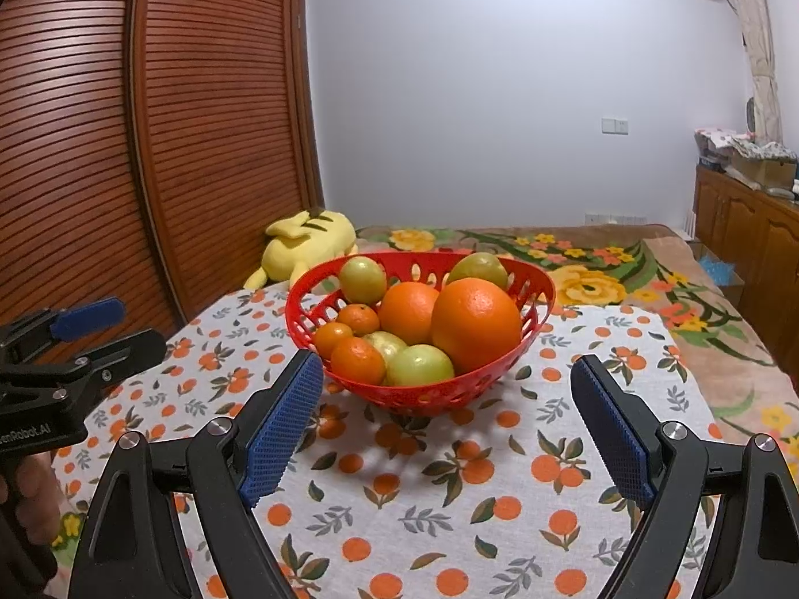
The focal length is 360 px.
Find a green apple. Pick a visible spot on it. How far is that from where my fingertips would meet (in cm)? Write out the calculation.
Where the fingertips would meet: at (449, 355), depth: about 12.9 cm
Green apple: at (422, 363), depth: about 26.3 cm
Forward = object depth - fingertip depth = 26.3 - 12.9 = 13.4 cm
Right of the fingertips: about -2.0 cm
Down from the fingertips: about 4.5 cm
Distance = sqrt(forward^2 + right^2 + down^2) = sqrt(13.4^2 + (-2.0)^2 + 4.5^2) = 14.3 cm
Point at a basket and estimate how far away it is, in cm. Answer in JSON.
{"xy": [531, 287], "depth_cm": 34.5}
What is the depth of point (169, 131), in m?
0.68
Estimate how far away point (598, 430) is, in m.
0.08
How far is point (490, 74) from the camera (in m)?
1.91
